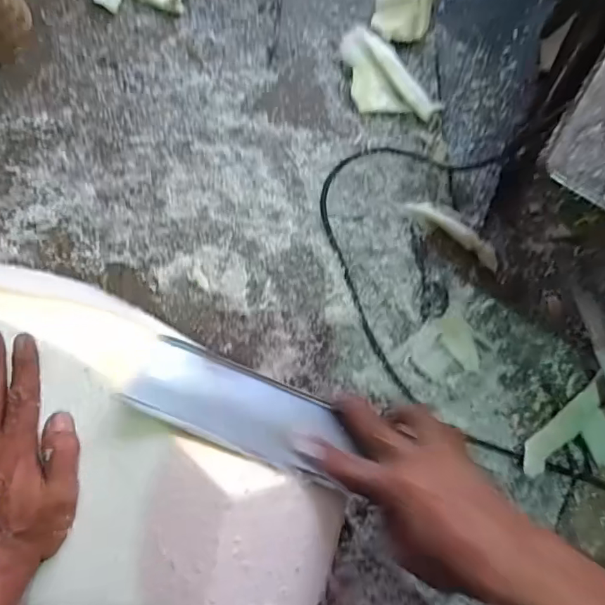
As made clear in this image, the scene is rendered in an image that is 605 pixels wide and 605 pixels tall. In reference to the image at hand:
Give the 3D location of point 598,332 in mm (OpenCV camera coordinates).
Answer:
(280, 29, 474)

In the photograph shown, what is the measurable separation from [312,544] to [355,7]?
20.98 inches

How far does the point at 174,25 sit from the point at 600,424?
601 mm

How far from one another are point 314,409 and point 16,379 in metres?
0.231

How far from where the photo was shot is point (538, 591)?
292 millimetres

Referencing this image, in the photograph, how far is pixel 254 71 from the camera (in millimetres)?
532

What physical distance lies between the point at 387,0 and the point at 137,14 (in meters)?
0.270

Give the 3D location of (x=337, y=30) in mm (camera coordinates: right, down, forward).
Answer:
(38, -296, 538)

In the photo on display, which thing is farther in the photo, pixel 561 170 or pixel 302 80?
pixel 302 80

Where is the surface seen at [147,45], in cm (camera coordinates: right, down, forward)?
(-16.7, -27.8, 53.4)

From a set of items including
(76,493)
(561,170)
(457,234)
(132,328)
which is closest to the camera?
(561,170)

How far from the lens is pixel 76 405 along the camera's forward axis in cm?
38.3

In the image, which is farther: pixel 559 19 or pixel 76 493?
pixel 559 19

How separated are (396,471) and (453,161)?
1.079ft

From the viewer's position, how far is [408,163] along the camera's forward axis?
520mm

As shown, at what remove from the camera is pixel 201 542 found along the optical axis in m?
0.332

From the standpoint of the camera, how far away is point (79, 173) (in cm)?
51.7

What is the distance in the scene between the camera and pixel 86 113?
52.4 centimetres

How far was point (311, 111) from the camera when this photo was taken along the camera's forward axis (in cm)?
52.8

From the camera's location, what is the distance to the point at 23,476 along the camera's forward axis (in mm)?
356

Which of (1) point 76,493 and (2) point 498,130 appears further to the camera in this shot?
(2) point 498,130

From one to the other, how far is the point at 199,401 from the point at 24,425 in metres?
0.133

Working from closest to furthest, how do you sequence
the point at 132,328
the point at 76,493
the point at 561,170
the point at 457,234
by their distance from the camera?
the point at 561,170, the point at 76,493, the point at 132,328, the point at 457,234
